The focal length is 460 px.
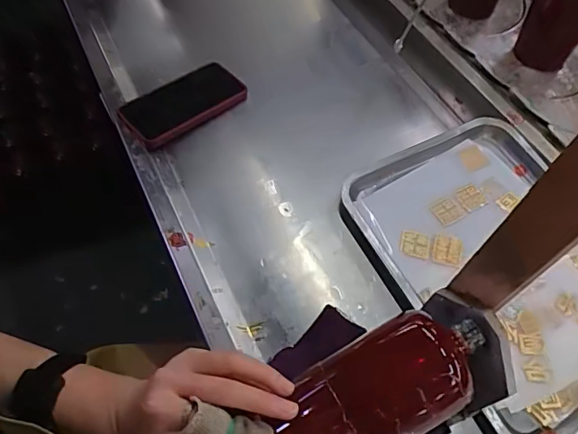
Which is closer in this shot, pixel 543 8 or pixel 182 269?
pixel 182 269

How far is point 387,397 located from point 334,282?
0.189 meters

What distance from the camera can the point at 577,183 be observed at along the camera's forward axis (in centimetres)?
25.7

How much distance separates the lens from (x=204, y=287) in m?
0.493

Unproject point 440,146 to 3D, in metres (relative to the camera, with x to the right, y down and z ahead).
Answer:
(0.193, -0.090, 0.591)

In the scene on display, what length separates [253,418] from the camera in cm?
33.9

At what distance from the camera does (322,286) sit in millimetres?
507

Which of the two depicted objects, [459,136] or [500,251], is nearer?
[500,251]

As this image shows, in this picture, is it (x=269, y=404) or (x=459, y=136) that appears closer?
(x=269, y=404)

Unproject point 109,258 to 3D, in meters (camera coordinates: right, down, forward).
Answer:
(-0.482, 0.110, 1.244)

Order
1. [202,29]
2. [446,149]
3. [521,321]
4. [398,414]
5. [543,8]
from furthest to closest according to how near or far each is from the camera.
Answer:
[202,29] > [543,8] > [446,149] > [521,321] > [398,414]

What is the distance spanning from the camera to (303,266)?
20.39 inches

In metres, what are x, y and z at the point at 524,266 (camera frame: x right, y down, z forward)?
(0.162, 0.034, 0.318)

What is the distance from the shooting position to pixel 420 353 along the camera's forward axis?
0.352 metres

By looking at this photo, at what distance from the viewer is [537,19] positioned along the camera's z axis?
2.242 feet

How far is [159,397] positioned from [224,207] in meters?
0.375

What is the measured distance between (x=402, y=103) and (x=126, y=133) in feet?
1.361

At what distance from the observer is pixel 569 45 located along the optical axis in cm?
68.3

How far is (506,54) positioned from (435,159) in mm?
254

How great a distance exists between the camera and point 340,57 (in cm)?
82.7

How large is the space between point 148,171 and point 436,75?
439 millimetres

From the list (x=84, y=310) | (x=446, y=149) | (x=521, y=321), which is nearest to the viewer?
(x=521, y=321)

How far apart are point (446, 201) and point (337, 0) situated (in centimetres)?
49.5
